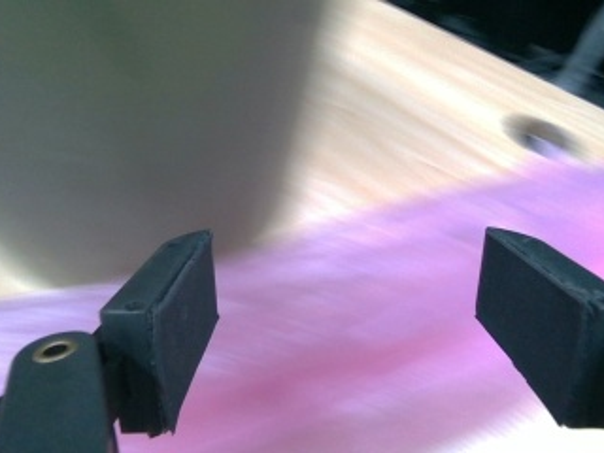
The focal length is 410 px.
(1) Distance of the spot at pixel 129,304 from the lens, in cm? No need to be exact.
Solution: Depth: 7 centimeters.
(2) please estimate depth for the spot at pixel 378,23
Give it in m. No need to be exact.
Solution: It's 0.39 meters away.
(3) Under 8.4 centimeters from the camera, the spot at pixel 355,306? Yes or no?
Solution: No
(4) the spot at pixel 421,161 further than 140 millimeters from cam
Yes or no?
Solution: Yes
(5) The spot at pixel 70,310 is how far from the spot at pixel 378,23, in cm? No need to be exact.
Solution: The distance is about 35 centimeters.
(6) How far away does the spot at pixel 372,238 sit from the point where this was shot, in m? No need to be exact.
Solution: Looks like 0.22 meters.
